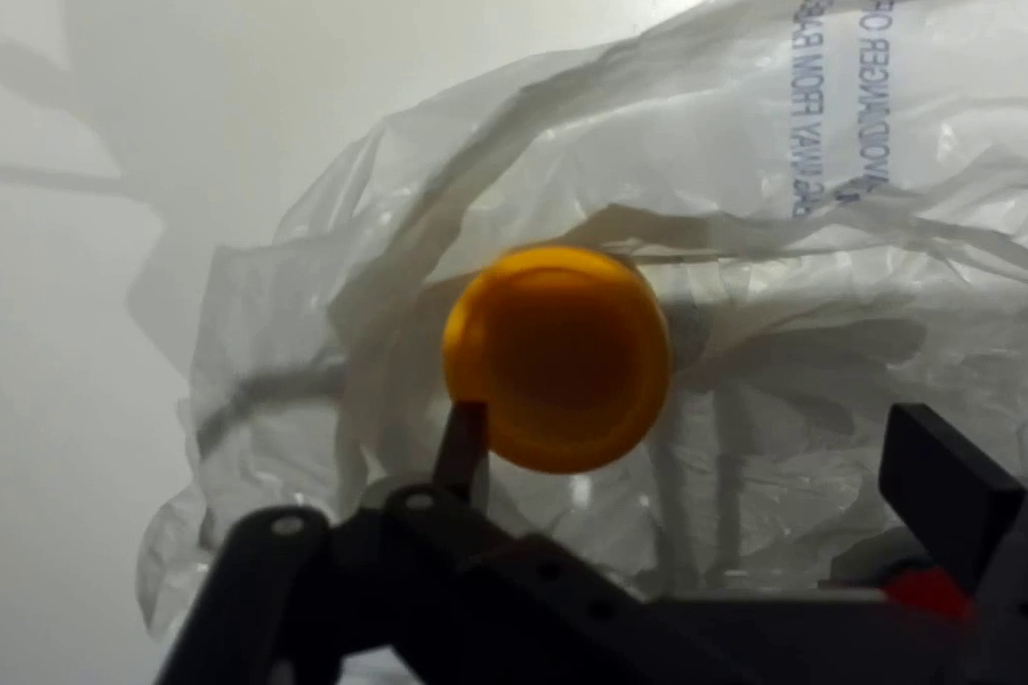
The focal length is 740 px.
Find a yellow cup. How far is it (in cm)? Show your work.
Pixel: (558, 358)
Endpoints: (441, 360), (672, 360)
Apparent size = 672 - 441 = 231 px
Actual size ≈ 4.9 cm
Distance from the camera = focal length · actual size / apparent size = 740 · 4.9 / 231 = 15.7 cm
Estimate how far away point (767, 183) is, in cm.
13.8
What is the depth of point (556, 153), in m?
0.144
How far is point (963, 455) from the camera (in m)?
0.131
